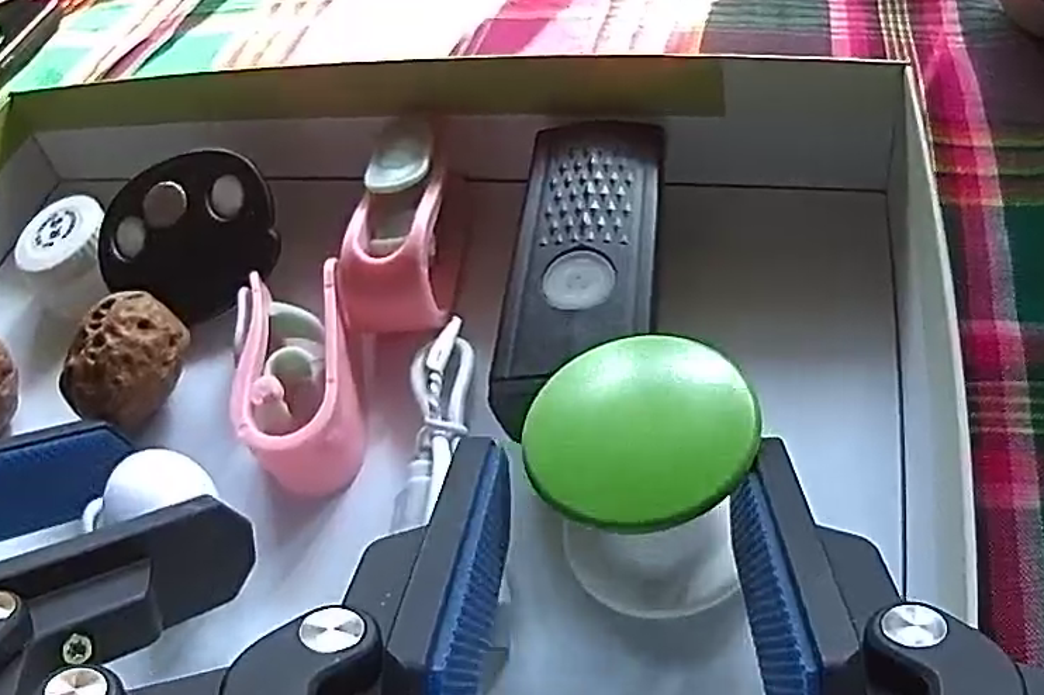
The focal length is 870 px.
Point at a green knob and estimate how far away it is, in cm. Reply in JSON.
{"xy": [645, 429], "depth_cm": 11.3}
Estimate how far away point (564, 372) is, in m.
0.12
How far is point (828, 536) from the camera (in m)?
0.10
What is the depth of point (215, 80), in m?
0.19
